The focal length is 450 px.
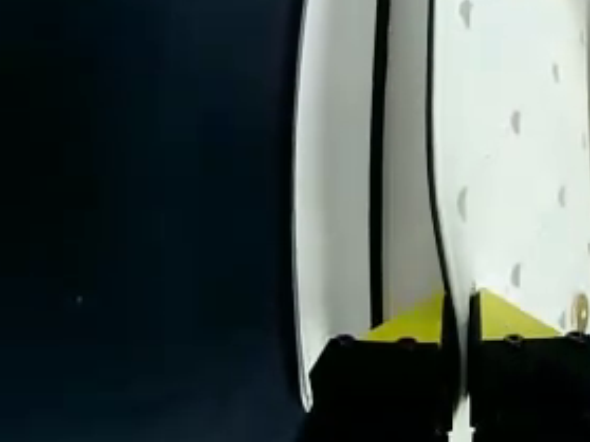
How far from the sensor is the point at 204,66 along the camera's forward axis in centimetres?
12.6

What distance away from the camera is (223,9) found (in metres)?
0.126

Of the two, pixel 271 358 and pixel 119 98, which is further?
pixel 271 358

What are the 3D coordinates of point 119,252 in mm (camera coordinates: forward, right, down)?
(120, -50, 11)

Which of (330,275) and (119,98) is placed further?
(330,275)

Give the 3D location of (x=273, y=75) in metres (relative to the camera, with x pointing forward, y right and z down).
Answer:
(0.137, -0.008, -0.045)

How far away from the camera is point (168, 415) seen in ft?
0.419

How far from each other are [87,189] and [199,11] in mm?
60

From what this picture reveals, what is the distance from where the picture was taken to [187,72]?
12.4 centimetres

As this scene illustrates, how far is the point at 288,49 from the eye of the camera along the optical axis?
138 mm

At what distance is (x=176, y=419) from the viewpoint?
12.9 cm

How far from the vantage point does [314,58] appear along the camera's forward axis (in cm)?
13.8

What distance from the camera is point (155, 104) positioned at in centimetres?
12.1

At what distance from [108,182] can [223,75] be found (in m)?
0.047

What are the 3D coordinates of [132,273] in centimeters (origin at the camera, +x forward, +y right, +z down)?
(12.2, -4.7, 1.6)

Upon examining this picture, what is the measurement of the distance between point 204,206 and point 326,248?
0.133 ft

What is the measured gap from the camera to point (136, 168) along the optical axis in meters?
0.120

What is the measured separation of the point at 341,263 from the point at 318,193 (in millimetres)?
23

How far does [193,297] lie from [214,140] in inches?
1.80
